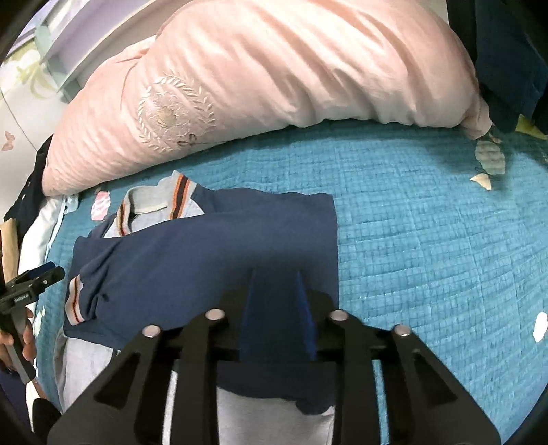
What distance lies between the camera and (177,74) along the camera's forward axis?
198mm

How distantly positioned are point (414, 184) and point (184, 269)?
0.967 ft

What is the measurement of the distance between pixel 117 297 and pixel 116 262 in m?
0.06

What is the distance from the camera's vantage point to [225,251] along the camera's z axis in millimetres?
225

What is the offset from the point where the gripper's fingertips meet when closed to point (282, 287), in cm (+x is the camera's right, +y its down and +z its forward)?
(0.7, 2.3, 6.5)

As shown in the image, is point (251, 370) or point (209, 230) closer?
point (251, 370)

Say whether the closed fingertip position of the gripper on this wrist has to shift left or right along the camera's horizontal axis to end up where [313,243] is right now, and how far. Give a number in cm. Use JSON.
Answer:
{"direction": "right", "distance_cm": 3.9}

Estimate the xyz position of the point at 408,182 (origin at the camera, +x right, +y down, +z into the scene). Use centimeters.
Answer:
(16.9, -5.2, 22.4)

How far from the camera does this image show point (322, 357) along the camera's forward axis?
70 millimetres

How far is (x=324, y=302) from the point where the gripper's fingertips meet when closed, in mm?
40

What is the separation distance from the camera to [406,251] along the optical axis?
0.610 ft

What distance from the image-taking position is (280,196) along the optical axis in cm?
25.3

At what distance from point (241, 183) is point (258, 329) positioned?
0.19 m

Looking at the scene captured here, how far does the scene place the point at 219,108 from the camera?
0.741 feet

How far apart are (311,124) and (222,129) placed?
4.76 inches

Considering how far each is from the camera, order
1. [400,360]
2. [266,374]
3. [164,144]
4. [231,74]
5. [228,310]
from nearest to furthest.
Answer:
[400,360]
[228,310]
[266,374]
[231,74]
[164,144]

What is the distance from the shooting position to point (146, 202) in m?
0.32

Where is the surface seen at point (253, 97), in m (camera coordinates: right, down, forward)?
(-0.024, -0.148, 0.214)

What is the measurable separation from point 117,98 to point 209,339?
0.39 metres

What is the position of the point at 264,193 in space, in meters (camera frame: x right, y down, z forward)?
(-0.012, -0.037, 0.258)

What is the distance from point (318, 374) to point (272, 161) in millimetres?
265

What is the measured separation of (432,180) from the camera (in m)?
0.22

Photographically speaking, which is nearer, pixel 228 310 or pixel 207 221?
pixel 228 310

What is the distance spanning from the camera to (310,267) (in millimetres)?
199

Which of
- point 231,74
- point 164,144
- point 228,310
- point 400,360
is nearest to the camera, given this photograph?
point 400,360

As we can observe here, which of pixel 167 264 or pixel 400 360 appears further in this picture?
pixel 167 264

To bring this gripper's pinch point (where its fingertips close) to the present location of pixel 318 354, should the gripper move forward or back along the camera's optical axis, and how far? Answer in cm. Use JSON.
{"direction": "back", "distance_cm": 6.0}
